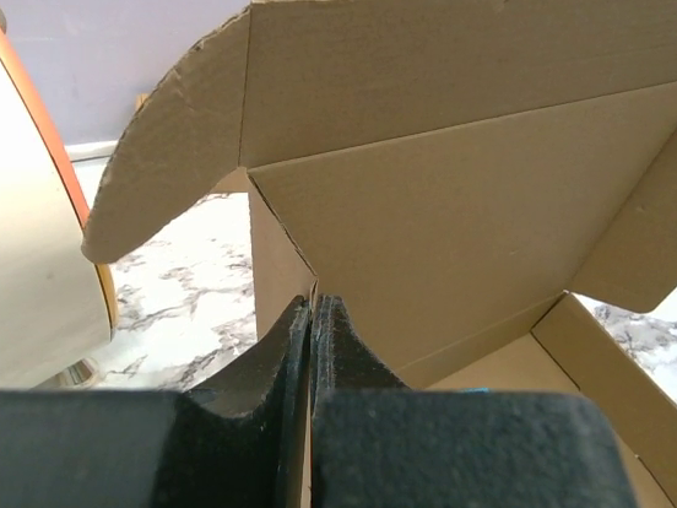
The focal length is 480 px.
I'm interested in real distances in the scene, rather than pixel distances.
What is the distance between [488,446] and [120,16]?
48.1cm

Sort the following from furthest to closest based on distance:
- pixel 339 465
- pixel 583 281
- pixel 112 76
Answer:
pixel 112 76 > pixel 583 281 > pixel 339 465

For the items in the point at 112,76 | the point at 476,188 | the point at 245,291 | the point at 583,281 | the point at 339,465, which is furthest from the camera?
the point at 112,76

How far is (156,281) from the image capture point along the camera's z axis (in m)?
0.392

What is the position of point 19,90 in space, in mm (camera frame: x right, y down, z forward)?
(-113, -58, 167)

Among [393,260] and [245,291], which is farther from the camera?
[245,291]

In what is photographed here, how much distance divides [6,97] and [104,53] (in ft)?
1.009

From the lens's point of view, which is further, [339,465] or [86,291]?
[86,291]

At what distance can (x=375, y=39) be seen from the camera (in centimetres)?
11.9

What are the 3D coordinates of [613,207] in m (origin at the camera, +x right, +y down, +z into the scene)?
(0.171, -0.029, 0.296)

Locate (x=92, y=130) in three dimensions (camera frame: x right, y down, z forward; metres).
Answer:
(-0.244, -0.123, 0.473)

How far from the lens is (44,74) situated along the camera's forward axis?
41.4 centimetres

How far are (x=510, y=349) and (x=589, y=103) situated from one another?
0.255 m

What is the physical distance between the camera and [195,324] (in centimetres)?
37.5

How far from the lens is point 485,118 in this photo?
0.169 metres

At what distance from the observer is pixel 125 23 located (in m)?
0.418

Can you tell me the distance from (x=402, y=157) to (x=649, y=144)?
17.4 centimetres

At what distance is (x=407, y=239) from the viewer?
0.204 metres

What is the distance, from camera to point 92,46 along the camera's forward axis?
41.7 cm

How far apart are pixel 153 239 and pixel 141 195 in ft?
1.047

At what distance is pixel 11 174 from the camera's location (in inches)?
6.56

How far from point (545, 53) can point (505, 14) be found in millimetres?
31

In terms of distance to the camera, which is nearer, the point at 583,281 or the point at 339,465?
the point at 339,465
